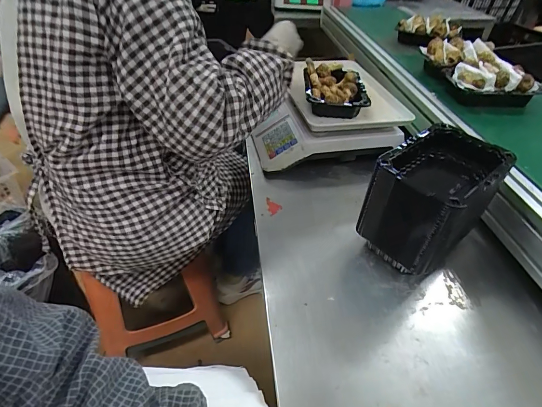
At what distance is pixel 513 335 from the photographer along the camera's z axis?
493mm

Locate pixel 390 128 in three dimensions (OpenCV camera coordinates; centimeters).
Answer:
(24.6, -15.5, 69.7)

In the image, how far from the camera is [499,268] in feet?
1.835

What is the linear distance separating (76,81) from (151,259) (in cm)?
32.7

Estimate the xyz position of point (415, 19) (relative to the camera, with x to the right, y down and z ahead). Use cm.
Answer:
(46.8, -59.6, 109.7)

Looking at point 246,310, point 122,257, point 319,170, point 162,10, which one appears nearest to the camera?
point 162,10

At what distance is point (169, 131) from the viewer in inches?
18.65

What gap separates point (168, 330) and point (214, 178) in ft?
1.405

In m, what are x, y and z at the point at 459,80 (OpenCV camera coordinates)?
(0.418, -0.272, 0.752)

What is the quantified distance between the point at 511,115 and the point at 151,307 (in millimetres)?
1086

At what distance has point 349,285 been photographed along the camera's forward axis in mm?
518

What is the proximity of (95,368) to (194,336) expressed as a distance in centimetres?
73.3

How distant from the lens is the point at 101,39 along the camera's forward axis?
0.433m

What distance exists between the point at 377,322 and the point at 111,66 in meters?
0.506

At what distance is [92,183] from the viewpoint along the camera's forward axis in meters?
0.535

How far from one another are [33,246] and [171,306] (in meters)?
0.453

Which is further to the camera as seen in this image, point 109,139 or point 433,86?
point 433,86

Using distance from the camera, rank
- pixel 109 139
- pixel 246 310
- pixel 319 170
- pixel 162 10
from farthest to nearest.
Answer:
pixel 246 310
pixel 319 170
pixel 109 139
pixel 162 10

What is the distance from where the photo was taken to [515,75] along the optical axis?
0.723 m

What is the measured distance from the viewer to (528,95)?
72.9 cm

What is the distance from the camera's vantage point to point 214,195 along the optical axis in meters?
0.692

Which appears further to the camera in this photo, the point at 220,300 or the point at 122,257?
the point at 220,300
